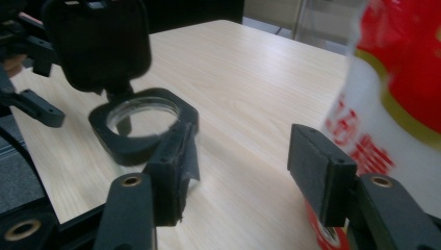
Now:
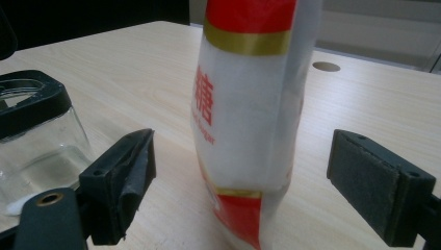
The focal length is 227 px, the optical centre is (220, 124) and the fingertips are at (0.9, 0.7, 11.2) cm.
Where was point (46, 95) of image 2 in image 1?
[188, 120]
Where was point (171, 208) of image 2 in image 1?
[273, 229]
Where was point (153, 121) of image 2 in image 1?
[239, 135]
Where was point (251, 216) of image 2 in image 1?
out of view
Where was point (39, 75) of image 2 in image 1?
[169, 95]
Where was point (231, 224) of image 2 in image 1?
out of view
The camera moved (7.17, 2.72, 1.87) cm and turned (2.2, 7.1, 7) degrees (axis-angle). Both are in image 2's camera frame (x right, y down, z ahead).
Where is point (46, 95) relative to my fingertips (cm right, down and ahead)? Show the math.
Match in image 1: (188, 120)
Lens distortion: small
Without the rotation = (188, 120) rotated by (-2.2, -7.1, -7) degrees = (159, 134)
Shift in x = 159 - 46 = 113 px
Pixels from centre = 159 - 220 = -61 px
Depth = (focal length × move right - pixels from centre × move ahead) / shift = (227 × 7.17 - (-61) × 1.87) / 113 = (1627.59 - (-114.07)) / 113 = 1741.66 / 113 = 15.4 cm
Right of the camera = (x - centre x) × depth / focal length = (46 - 220) × 15.4 / 227 = -11.8 cm
Down from the camera = (y - centre y) × depth / focal length = (95 - 124) × 15.4 / 227 = -2.0 cm
From the fingertips = (right, down, depth) - fingertips = (-11.8, -2.0, 15.4) - (0.9, 0.7, 11.2) = (-12.7, -2.7, 4.2) cm
Between the fingers? no
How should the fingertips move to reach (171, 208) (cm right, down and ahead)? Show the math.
Match in image 1: (273, 229)
Lens distortion: small
Without the rotation = (273, 229) rotated by (-2.2, -7.1, -7) degrees = (258, 231)
Shift in x = 258 - 171 = 87 px
Pixels from centre = 258 - 220 = 38 px
Depth = (focal length × move right - pixels from centre × move ahead) / shift = (227 × 7.17 - 38 × 1.87) / 87 = (1627.59 - 71.06) / 87 = 1556.53 / 87 = 17.9 cm
Right of the camera = (x - centre x) × depth / focal length = (171 - 220) × 17.9 / 227 = -3.9 cm
Down from the camera = (y - centre y) × depth / focal length = (208 - 124) × 17.9 / 227 = 6.6 cm
From the fingertips = (right, down, depth) - fingertips = (-3.9, 6.6, 17.9) - (0.9, 0.7, 11.2) = (-4.8, 5.9, 6.7) cm
Between the fingers? no
